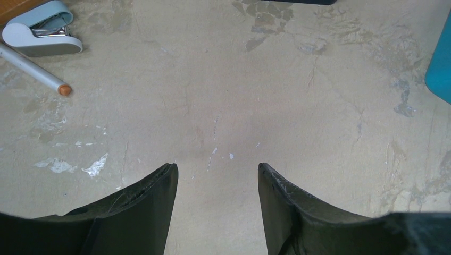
<question>Along the line the hand is pointing, how far ahead of the fingertips does the stapler lie, in centimeters? Round it. Don't use digits.</question>
<answer>Sixteen centimetres.</answer>
<question>From the wrist camera view, is the stapler on the gripper's left side? Return a boolean.</question>
<answer>True</answer>
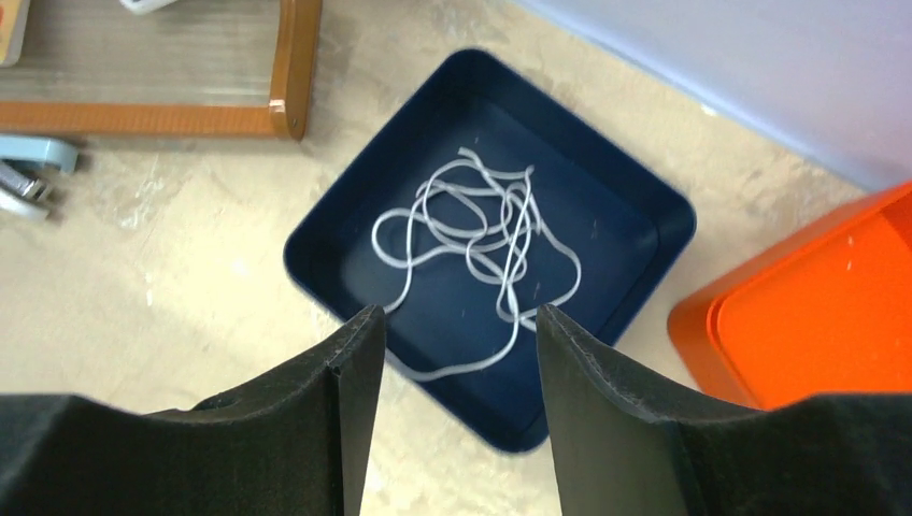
<question>Along the line the hand is pointing, how far ahead of the fingertips does the dark blue tray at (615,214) lie, in centimeters? Round it. Don't use digits.</question>
<answer>Fifteen centimetres.</answer>
<question>From the wrist camera view, is the dark blue tray on the gripper's left side? Return a boolean.</question>
<answer>False</answer>
